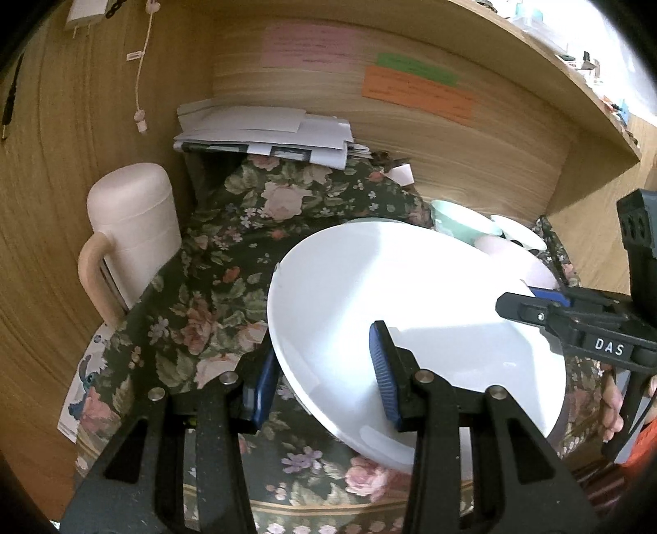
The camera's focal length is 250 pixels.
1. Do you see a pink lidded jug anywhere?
yes
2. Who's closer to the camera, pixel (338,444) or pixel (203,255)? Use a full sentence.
Looking at pixel (338,444) and pixel (203,255), the camera sits closer to pixel (338,444).
